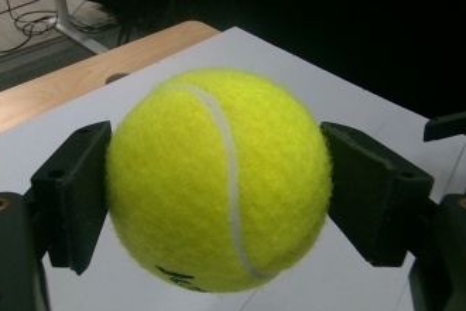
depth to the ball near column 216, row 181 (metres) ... 0.07
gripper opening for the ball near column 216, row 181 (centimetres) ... 7
